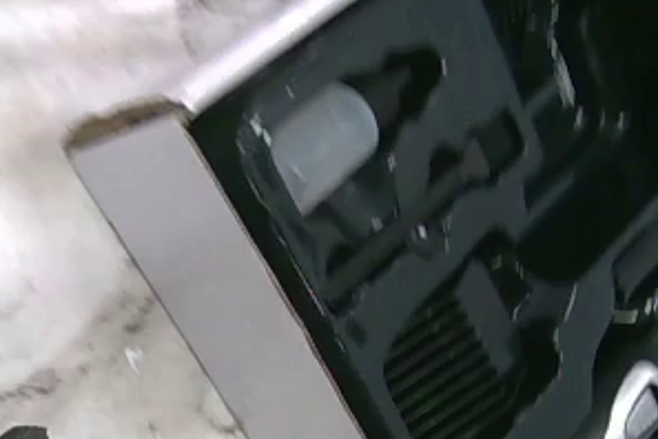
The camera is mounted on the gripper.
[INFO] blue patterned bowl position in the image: Blue patterned bowl not found.
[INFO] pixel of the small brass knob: Not in view.
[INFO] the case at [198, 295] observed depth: 23 cm.
